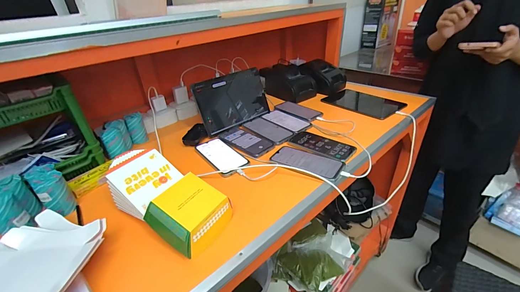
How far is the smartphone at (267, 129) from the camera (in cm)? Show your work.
Edge pixels: (248, 121), (287, 139)
Physical size across the view ≈ 13.1 cm
Size in pixels = √((287 - 248)² + (139 - 121)²) = 43 px
Focal length ≈ 250 px
Distance = focal length × physical size / size in pixels = 250 × 13.1 / 43 = 76.2 cm
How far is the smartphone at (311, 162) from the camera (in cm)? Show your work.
Edge pixels: (275, 152), (339, 172)
Physical size across the view ≈ 16.2 cm
Size in pixels = √((339 - 275)² + (172 - 152)²) = 67 px
Distance = focal length × physical size / size in pixels = 250 × 16.2 / 67 = 60.4 cm
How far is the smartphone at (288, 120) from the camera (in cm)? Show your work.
Edge pixels: (261, 116), (310, 125)
Physical size across the view ≈ 16.0 cm
Size in pixels = √((310 - 261)² + (125 - 116)²) = 50 px
Distance = focal length × physical size / size in pixels = 250 × 16.0 / 50 = 80.0 cm
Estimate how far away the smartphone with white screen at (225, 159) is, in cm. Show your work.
Edge pixels: (195, 147), (249, 163)
Physical size across the view ≈ 14.8 cm
Size in pixels = √((249 - 195)² + (163 - 147)²) = 56 px
Distance = focal length × physical size / size in pixels = 250 × 14.8 / 56 = 66.1 cm
